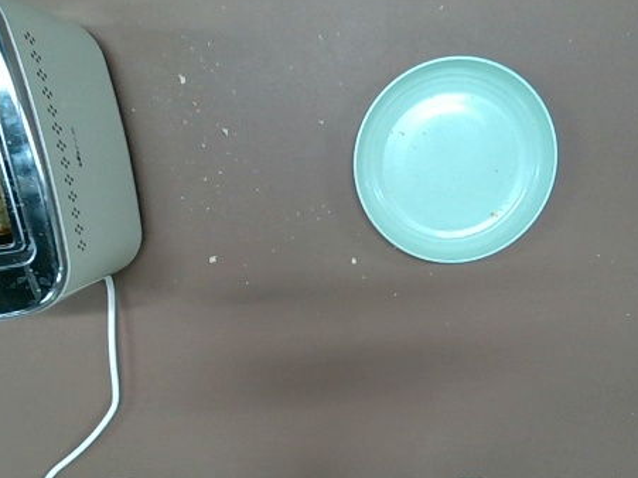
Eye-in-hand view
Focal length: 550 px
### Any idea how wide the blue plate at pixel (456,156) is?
20 cm.

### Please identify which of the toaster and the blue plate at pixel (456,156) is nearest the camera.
The toaster.

